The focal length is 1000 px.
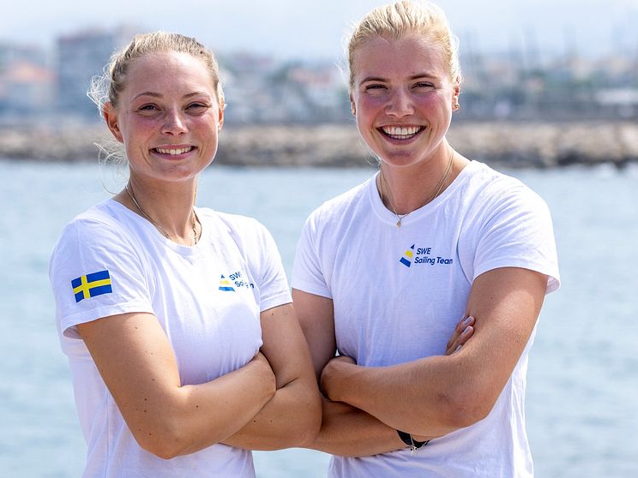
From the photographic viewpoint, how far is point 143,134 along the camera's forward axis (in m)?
2.36

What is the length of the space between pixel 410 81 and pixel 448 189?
289 millimetres

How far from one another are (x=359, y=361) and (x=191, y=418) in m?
0.55

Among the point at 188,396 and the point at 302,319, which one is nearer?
the point at 188,396

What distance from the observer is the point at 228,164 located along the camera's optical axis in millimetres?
44997

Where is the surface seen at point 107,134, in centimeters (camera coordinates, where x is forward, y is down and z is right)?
(278, -29, -59)

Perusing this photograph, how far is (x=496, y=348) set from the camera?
2330 millimetres

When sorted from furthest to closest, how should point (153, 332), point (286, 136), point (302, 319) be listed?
1. point (286, 136)
2. point (302, 319)
3. point (153, 332)

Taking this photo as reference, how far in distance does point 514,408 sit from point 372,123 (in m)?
0.78

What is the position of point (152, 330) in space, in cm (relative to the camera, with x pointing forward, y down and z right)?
(219, 20, -37)

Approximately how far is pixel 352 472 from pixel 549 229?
2.59 feet

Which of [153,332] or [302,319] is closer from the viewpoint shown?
[153,332]

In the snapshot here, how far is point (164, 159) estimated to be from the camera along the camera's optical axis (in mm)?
2369

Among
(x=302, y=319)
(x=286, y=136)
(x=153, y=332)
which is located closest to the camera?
(x=153, y=332)

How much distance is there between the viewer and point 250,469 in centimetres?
243

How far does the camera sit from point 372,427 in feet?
8.22

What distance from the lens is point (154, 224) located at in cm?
239

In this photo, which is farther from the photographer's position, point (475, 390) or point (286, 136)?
point (286, 136)

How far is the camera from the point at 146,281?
2.26 meters

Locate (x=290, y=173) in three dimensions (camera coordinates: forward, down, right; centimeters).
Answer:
(3986, -261, -114)

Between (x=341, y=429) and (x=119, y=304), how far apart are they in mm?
703

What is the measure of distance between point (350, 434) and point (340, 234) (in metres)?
0.53

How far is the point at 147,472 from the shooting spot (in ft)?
7.35
